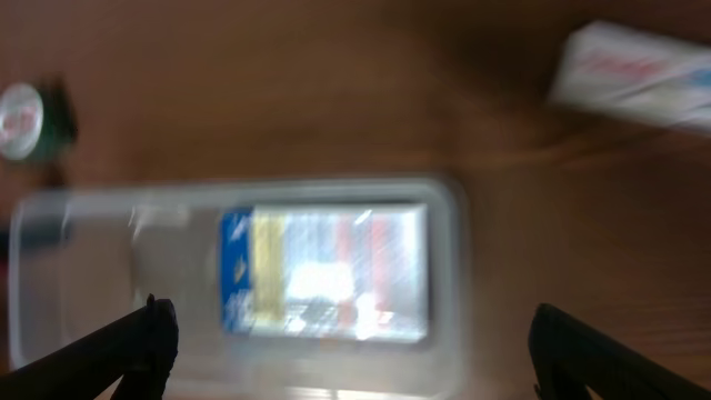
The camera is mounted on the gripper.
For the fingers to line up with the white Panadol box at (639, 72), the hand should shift 0.20 meters to the right.
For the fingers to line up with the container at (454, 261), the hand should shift 0.09 meters to the right.
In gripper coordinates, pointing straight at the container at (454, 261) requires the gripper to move down.
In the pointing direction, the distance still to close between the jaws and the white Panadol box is 0.20 meters.
